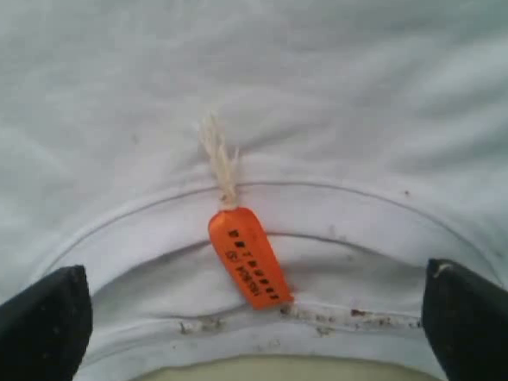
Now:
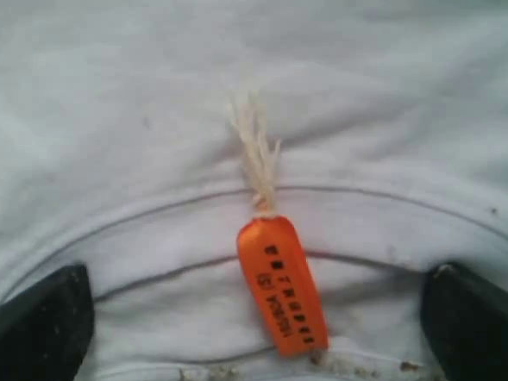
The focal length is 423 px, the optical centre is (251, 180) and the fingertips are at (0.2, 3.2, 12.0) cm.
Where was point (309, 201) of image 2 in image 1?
[266, 193]
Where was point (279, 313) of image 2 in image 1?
[248, 278]
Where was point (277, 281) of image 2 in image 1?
[242, 256]
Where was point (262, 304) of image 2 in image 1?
[233, 273]
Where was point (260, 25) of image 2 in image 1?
[217, 60]
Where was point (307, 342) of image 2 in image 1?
[273, 298]
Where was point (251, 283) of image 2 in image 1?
[222, 258]
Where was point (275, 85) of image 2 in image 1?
[230, 107]
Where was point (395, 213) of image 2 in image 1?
[333, 199]
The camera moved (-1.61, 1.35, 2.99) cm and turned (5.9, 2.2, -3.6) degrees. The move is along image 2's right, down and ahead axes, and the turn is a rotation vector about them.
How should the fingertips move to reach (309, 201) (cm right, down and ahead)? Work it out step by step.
In image 1: (266, 193)
Lens distortion: small
With the camera's turn undone = (266, 193) rotated by (-5.9, -2.2, 3.6) degrees = (248, 237)
Parallax in x = 248 - 309 = -61 px
Pixels from centre = 248 - 251 = -3 px
Depth = (focal length × move right - pixels from centre × move ahead) / parallax = (423 × (-1.61) - (-3) × 2.99) / (-61) = (-681.03 - (-8.97)) / (-61) = -672.06 / (-61) = 11.0 cm
Right of the camera = (x - centre x) × depth / focal length = (309 - 251) × 11.0 / 423 = 1.5 cm
Down from the camera = (y - centre y) × depth / focal length = (201 - 180) × 11.0 / 423 = 0.5 cm
Offset = (right, down, depth) - fingertips = (1.5, 0.5, 11.0) - (0.2, 3.2, 12.0) = (1.3, -2.7, -1.0) cm
Would the fingertips close on that exact spot? no
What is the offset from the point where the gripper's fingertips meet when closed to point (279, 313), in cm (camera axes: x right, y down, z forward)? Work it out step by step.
In image 1: (248, 278)
Lens distortion: small
With the camera's turn undone = (248, 278) rotated by (-5.9, -2.2, 3.6) degrees = (224, 324)
Parallax in x = 224 - 279 = -55 px
Pixels from centre = 224 - 251 = -27 px
Depth = (focal length × move right - pixels from centre × move ahead) / parallax = (423 × (-1.61) - (-27) × 2.99) / (-55) = (-681.03 - (-80.73)) / (-55) = -600.3 / (-55) = 10.9 cm
Right of the camera = (x - centre x) × depth / focal length = (279 - 251) × 10.9 / 423 = 0.7 cm
Down from the camera = (y - centre y) × depth / focal length = (313 - 180) × 10.9 / 423 = 3.4 cm
Offset = (right, down, depth) - fingertips = (0.7, 3.4, 10.9) - (0.2, 3.2, 12.0) = (0.5, 0.2, -1.1) cm
Would the fingertips close on that exact spot? yes
